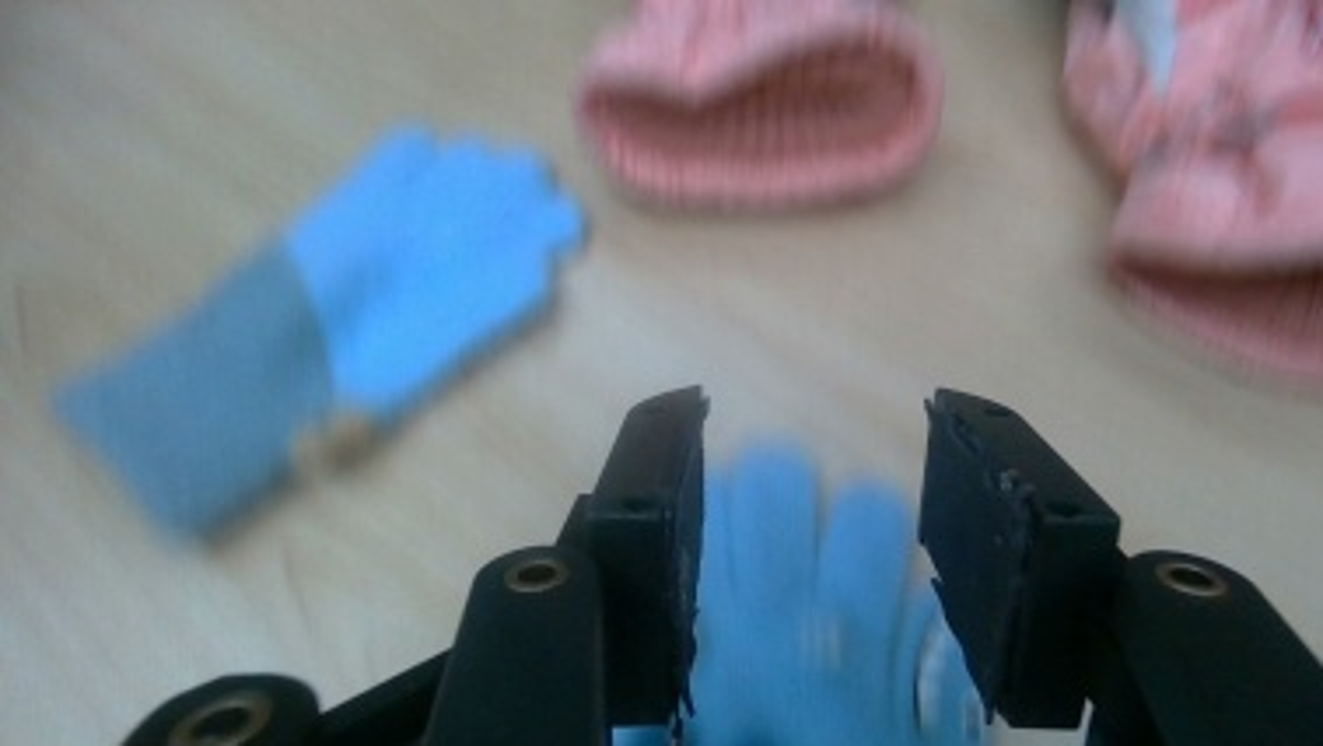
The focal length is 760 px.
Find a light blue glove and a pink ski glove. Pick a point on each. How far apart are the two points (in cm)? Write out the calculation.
Light blue glove: pixel (400, 278), depth: about 20.0 cm
Pink ski glove: pixel (761, 103), depth: about 20.5 cm
Gap across the image: about 10.7 cm
Depth gap = 20.5 - 20.0 = 0.5 cm
Straight-line distance = sqrt(gap across the image^2 + depth gap^2) = sqrt(10.7^2 + 0.5^2) = 10.7 cm
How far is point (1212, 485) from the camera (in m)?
0.181
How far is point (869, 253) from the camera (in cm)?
22.0
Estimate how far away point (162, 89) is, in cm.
25.8
